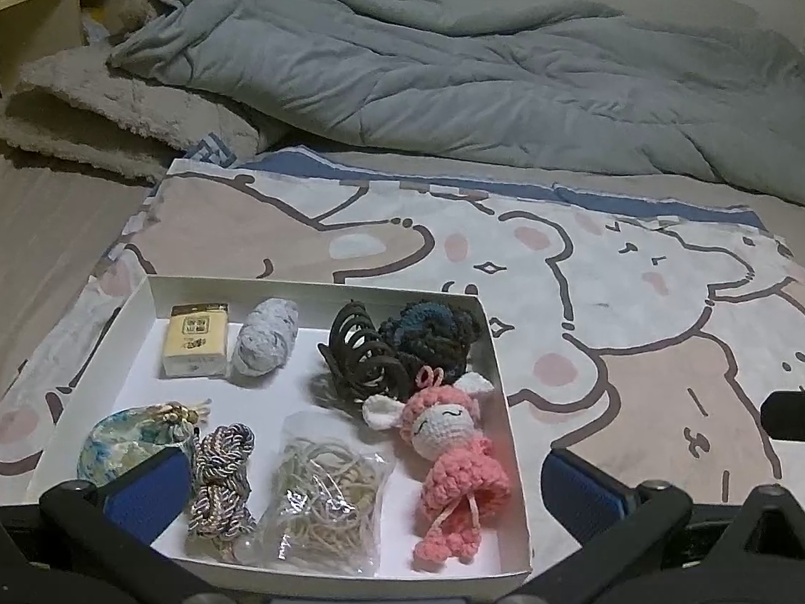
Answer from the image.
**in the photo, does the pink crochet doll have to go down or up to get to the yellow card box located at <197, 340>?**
Up

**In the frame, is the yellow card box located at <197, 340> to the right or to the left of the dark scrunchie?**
Left

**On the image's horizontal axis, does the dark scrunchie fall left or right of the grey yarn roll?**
Right

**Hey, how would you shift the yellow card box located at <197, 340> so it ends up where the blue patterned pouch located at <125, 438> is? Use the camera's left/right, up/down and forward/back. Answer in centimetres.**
Left by 2.8cm, down by 6.8cm and back by 9.0cm

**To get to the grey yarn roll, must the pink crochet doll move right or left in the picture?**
Left

